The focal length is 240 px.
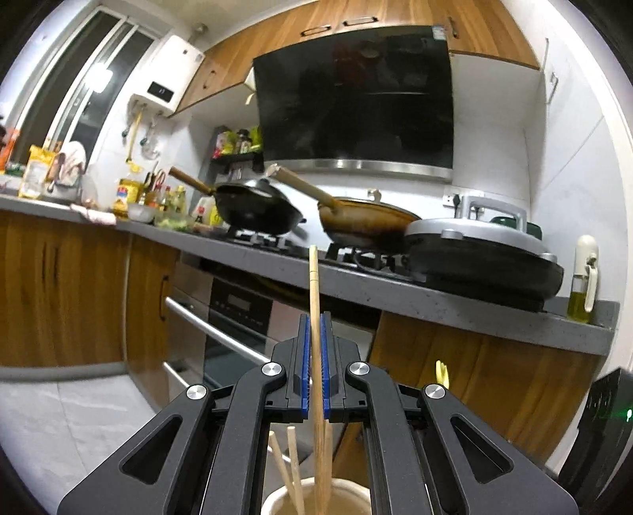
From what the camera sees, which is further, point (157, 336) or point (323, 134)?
point (323, 134)

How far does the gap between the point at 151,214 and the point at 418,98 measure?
4.282ft

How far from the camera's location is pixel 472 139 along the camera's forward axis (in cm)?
75.6

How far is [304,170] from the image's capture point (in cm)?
111.2

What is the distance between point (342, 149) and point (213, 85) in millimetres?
846

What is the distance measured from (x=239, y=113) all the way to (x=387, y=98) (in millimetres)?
838

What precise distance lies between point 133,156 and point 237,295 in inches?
53.92

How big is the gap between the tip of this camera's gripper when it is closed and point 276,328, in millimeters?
338

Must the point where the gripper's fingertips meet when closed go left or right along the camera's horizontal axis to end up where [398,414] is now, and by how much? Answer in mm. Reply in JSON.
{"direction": "right", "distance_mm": 23}

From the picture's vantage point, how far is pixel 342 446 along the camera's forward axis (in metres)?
0.363

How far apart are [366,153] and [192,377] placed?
1000 millimetres

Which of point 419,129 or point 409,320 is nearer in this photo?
point 409,320

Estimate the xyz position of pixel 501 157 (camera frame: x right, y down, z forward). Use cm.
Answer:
(74.2, -41.9, 70.0)

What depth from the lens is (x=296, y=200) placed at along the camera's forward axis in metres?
1.126

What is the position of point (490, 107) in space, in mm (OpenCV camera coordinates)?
(757, -671, 697)

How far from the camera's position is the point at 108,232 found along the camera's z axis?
0.740 metres

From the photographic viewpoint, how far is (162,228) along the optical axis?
654 millimetres

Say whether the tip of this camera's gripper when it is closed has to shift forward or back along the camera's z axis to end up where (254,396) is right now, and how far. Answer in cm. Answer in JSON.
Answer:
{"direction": "back", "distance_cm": 6.5}

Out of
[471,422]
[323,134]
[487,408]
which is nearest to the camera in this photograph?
[471,422]

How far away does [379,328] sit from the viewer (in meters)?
0.361

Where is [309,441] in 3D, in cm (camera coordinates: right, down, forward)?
(-1.4, 37.0, 40.2)

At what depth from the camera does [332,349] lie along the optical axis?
0.092 metres

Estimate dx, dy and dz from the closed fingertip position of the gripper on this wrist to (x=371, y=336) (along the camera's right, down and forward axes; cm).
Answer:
(8.6, 8.2, 23.3)

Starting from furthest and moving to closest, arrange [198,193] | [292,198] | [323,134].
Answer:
[198,193] → [292,198] → [323,134]

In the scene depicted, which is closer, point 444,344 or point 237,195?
point 444,344

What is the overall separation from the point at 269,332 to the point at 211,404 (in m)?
0.407

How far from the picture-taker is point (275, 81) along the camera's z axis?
87.9 centimetres
